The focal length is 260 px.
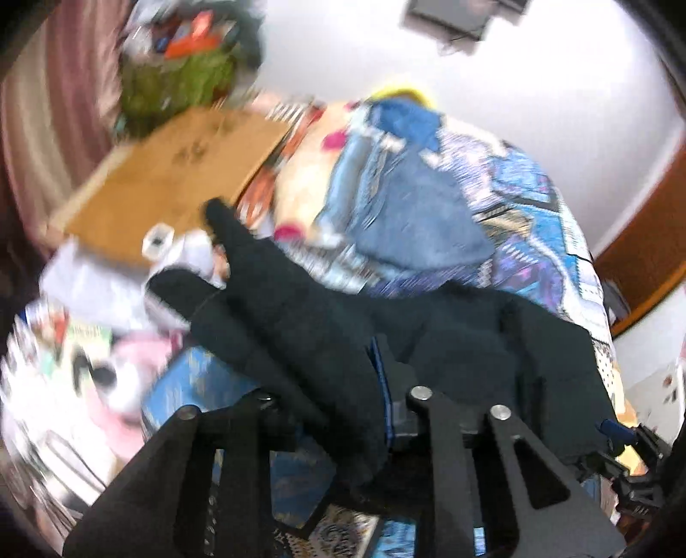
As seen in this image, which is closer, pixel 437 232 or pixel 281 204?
pixel 281 204

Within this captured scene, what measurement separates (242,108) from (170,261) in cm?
64.9

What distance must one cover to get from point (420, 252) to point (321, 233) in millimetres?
157

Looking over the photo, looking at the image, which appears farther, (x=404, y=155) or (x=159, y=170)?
(x=404, y=155)

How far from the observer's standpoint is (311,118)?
0.71 metres

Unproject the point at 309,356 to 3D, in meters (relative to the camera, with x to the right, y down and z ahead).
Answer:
(-0.012, 0.027, 0.087)

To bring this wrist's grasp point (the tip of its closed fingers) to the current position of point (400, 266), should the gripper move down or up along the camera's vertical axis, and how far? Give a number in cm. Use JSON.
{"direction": "up", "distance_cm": 5.0}

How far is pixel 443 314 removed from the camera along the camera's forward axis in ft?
0.81

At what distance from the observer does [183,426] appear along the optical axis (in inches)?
2.26

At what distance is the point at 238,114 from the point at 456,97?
1.19 metres

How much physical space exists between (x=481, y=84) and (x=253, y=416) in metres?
1.63

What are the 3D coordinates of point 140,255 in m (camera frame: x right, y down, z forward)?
(-0.286, -0.031, 0.290)

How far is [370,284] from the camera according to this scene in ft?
1.08

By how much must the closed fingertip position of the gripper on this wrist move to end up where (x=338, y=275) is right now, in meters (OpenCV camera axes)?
(-0.006, -0.037, 0.198)

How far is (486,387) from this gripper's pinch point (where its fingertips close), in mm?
133

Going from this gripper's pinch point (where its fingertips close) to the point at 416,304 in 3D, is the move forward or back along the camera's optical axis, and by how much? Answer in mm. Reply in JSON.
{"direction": "forward", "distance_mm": 129}

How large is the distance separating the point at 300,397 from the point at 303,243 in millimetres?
254

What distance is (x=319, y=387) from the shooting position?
0.08 metres

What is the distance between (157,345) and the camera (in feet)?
0.96

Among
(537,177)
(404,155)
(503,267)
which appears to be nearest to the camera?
(503,267)

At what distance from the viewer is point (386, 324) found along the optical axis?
234 millimetres

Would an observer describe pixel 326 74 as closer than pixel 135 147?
No

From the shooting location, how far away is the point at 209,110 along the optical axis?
569mm

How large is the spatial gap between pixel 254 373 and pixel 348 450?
0.144 feet

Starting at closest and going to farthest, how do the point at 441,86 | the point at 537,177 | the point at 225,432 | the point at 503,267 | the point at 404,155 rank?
1. the point at 225,432
2. the point at 503,267
3. the point at 404,155
4. the point at 537,177
5. the point at 441,86

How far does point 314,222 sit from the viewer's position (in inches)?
13.58

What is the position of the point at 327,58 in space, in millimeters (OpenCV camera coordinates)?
(-88, -1164, 1051)
